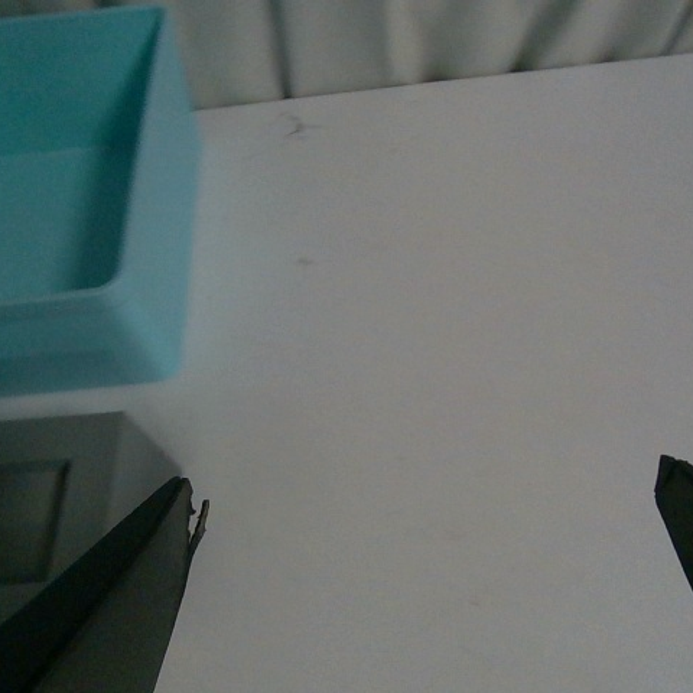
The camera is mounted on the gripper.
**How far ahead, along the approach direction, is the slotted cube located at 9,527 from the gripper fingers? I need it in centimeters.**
9.8 cm

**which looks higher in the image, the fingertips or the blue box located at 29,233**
the blue box located at 29,233

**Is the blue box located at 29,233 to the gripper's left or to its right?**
left

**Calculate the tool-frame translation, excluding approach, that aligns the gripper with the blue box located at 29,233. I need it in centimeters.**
25.2 cm left, then 6.6 cm down

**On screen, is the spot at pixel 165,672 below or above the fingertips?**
below

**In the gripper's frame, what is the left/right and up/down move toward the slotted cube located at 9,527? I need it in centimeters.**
15.7 cm left, then 11.8 cm down

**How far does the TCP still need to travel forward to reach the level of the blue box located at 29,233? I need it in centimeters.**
33.7 cm

